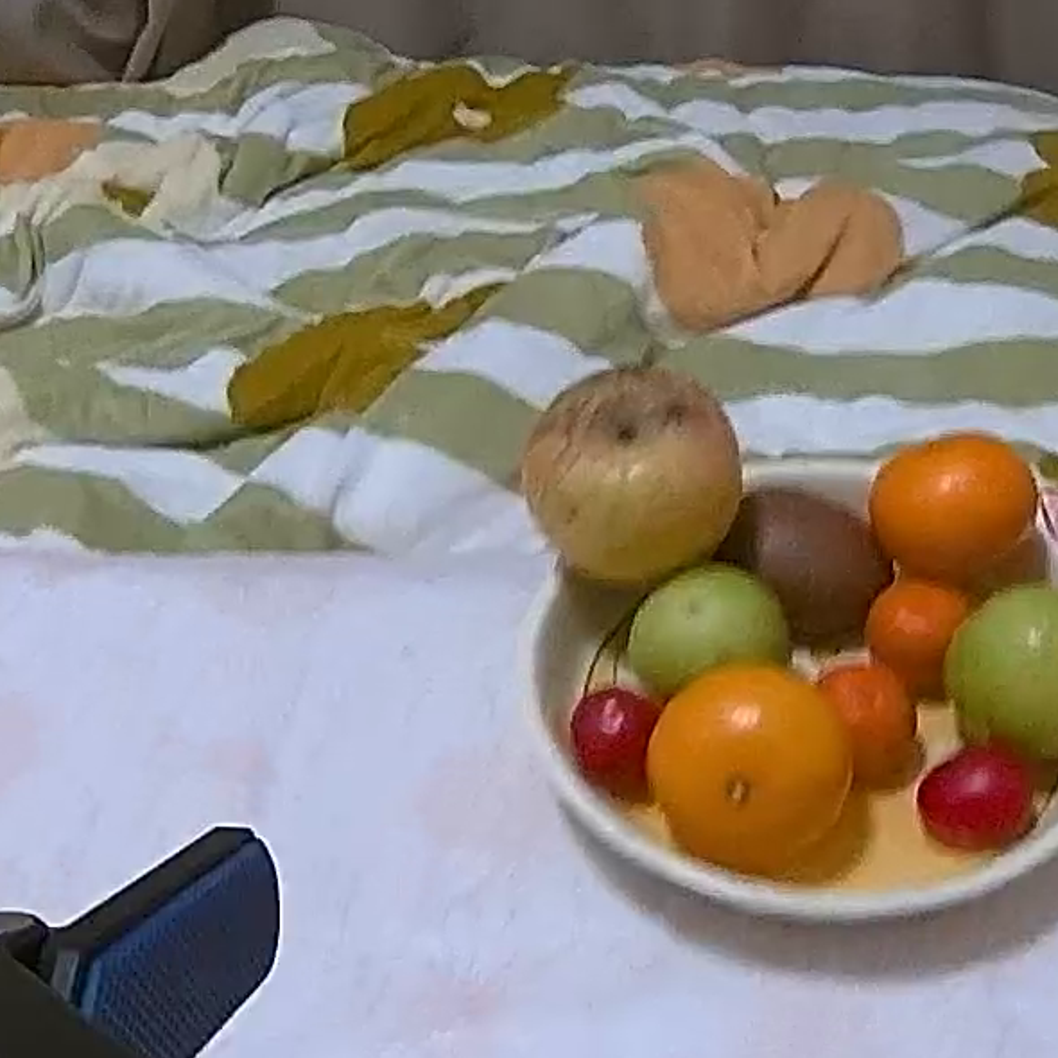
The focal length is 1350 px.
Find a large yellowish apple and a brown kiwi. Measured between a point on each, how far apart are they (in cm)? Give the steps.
Large yellowish apple: at (632, 479), depth ≈ 42.0 cm
Brown kiwi: at (802, 544), depth ≈ 45.4 cm
Offset across the image ≈ 6.0 cm
Depth offset = 45.4 - 42.0 = 3.4 cm
Straight-line distance = sqrt(offset across the image^2 + depth offset^2) = sqrt(6.0^2 + 3.4^2) = 6.9 cm
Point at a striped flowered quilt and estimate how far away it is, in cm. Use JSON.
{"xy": [284, 293], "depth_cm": 104.8}
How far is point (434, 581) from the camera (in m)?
0.506
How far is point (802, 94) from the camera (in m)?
1.325
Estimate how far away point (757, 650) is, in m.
0.416
